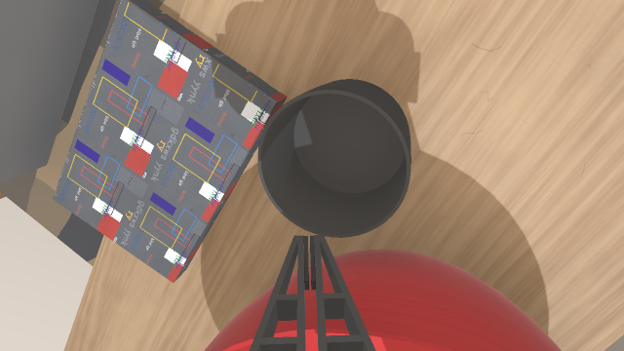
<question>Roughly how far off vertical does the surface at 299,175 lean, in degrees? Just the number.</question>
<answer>3</answer>
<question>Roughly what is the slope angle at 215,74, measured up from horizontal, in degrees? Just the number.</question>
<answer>0</answer>
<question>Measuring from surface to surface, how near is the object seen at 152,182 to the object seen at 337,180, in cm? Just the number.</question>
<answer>0.7</answer>
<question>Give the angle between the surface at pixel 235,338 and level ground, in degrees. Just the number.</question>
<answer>89</answer>
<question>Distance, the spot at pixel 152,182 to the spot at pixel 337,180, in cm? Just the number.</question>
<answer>10.9</answer>
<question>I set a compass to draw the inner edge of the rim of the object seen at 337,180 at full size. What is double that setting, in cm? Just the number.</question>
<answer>6.5</answer>
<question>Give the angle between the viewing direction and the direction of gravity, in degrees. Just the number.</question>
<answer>25</answer>
